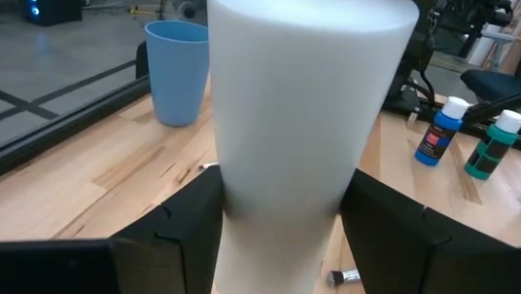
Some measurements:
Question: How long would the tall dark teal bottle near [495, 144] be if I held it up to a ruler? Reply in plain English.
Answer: The estimated length of the tall dark teal bottle near [495, 144] is 10.1 cm.

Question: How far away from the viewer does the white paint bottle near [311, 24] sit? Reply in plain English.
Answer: From where the picture was taken, the white paint bottle near [311, 24] is about 5.4 cm away.

